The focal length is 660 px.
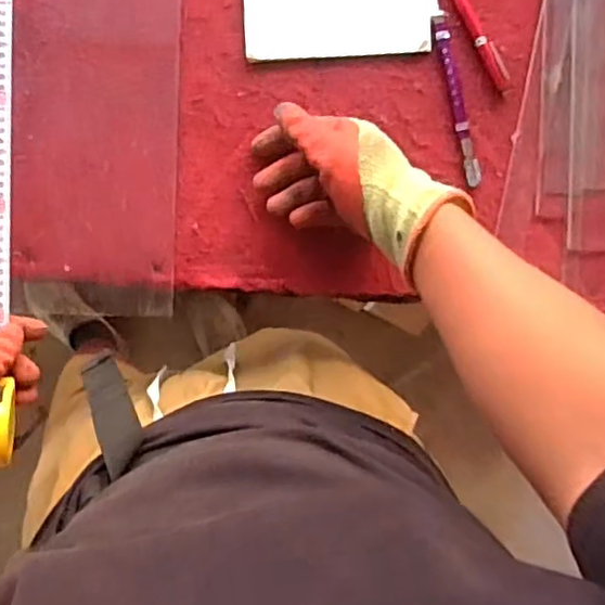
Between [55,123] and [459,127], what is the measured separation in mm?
390

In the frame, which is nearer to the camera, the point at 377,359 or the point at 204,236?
the point at 204,236

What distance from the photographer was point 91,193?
61.5 centimetres

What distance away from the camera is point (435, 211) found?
535mm

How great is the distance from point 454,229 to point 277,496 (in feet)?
0.838

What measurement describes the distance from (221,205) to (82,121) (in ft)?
0.519

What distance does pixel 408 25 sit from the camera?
2.108ft

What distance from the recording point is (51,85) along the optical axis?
0.592 meters

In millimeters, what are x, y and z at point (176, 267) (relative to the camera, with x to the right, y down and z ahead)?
(-126, -37, 634)

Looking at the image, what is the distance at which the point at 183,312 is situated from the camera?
1400 mm

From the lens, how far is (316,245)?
629 mm

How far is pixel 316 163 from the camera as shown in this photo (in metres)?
0.565

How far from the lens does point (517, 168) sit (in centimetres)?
67.6

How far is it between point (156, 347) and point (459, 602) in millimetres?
1175

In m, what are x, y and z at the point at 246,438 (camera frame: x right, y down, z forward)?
(-0.039, 0.082, 0.427)

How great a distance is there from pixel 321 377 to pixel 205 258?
0.533ft

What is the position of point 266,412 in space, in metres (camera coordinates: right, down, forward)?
(-0.031, 0.076, 0.491)

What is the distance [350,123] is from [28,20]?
323 millimetres

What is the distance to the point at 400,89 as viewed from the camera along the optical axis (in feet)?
2.153
